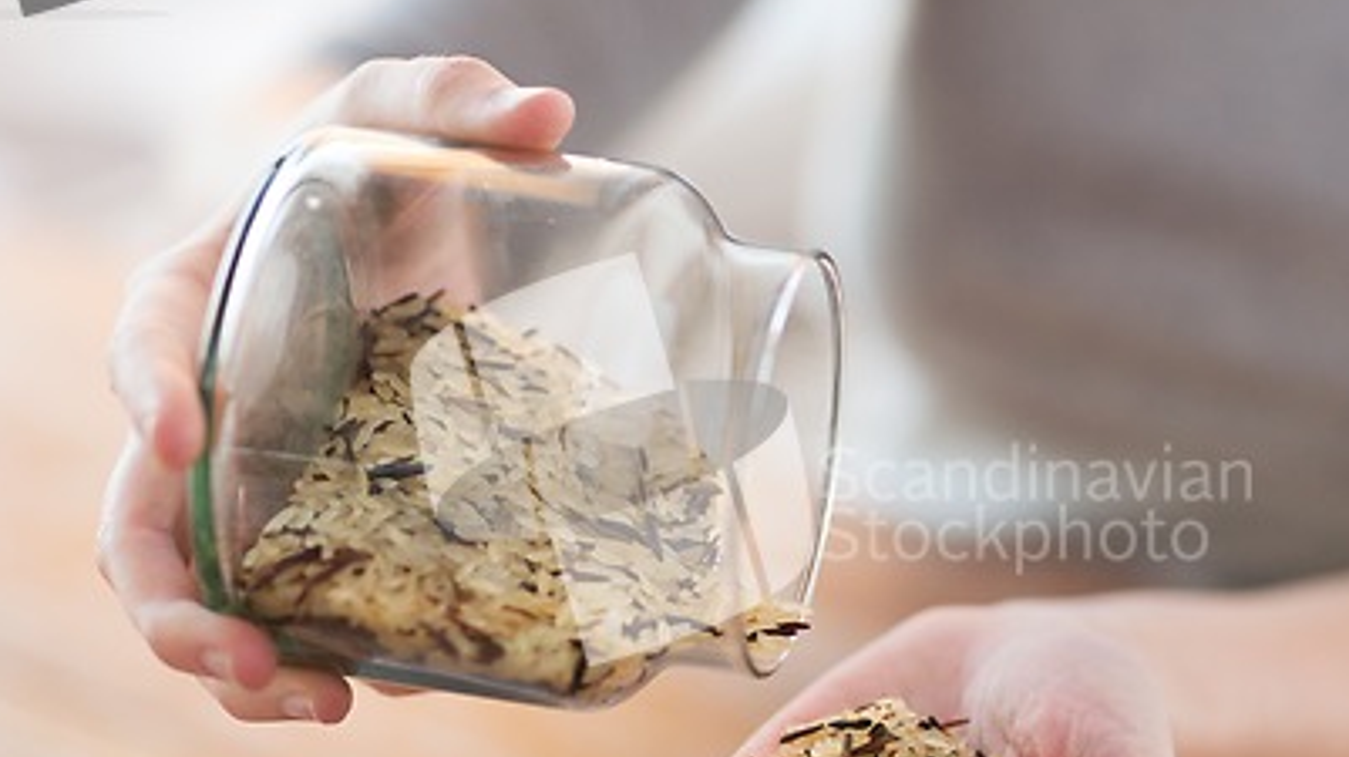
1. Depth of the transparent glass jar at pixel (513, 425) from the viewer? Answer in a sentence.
It's roughly 67.1 centimetres from the lens.
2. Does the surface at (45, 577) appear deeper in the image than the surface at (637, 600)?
yes
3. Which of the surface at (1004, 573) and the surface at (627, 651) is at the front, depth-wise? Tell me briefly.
the surface at (627, 651)
